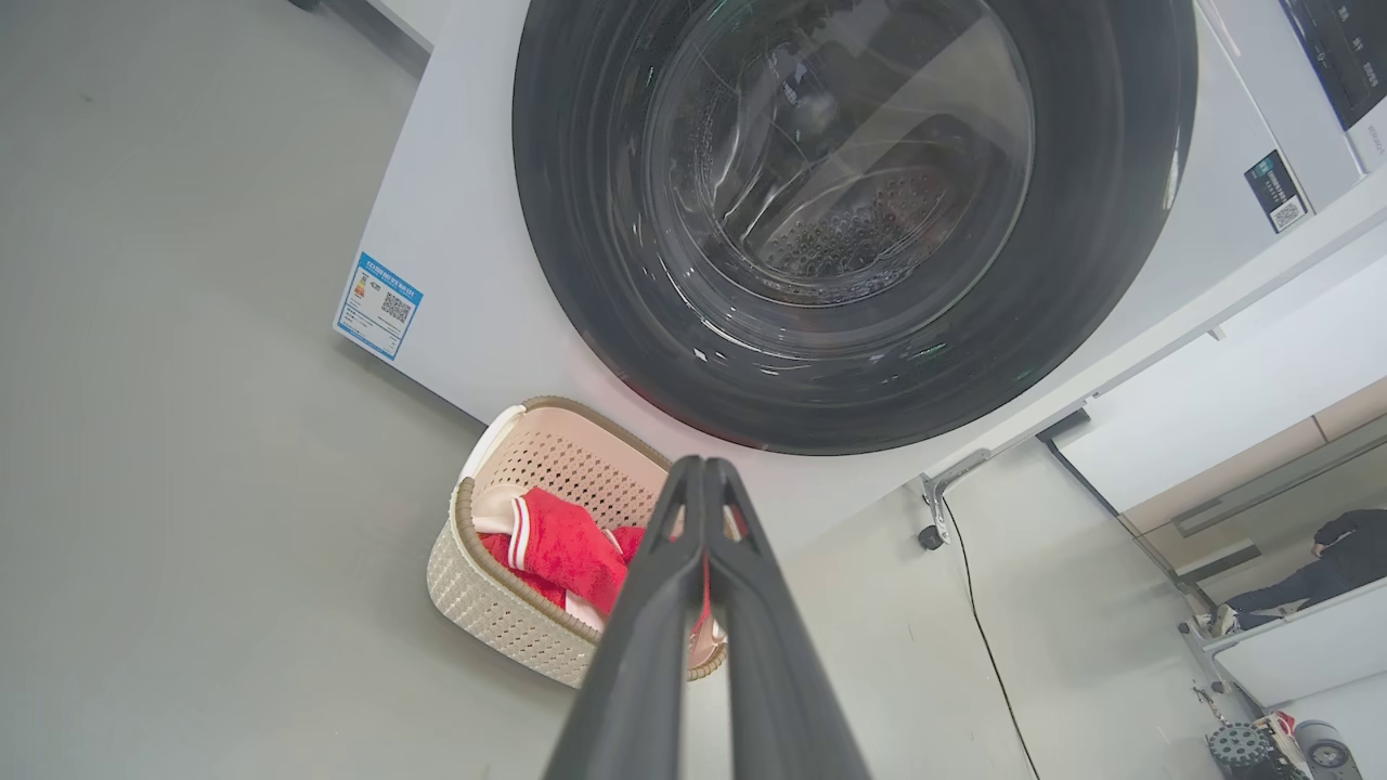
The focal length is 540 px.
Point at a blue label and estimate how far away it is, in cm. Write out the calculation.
Position in the image: (376, 307)
Edge pixels: (346, 292), (411, 321)
Size in pixels = √((411 − 346)² + (321 − 292)²) = 71 px
Physical size ≈ 6.7 cm
Distance = focal length × physical size / size in pixels = 540 × 6.7 / 71 = 51.0 cm
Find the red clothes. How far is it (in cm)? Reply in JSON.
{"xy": [562, 547], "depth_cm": 44.6}
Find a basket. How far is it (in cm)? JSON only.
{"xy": [487, 589], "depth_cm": 37.6}
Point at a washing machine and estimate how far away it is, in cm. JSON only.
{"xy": [476, 293], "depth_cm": 47.5}
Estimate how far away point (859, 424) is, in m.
0.45
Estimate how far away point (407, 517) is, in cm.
47.6
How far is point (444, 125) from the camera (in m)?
0.40
